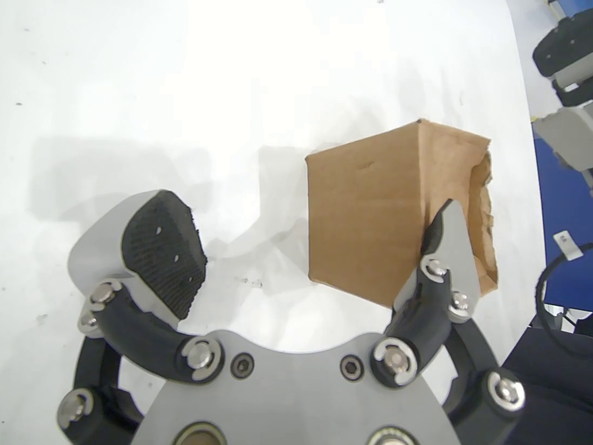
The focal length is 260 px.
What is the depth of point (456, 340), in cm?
7.3
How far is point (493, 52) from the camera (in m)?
0.38
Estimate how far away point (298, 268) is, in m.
0.16
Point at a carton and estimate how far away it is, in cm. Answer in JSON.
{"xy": [361, 214], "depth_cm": 12.6}
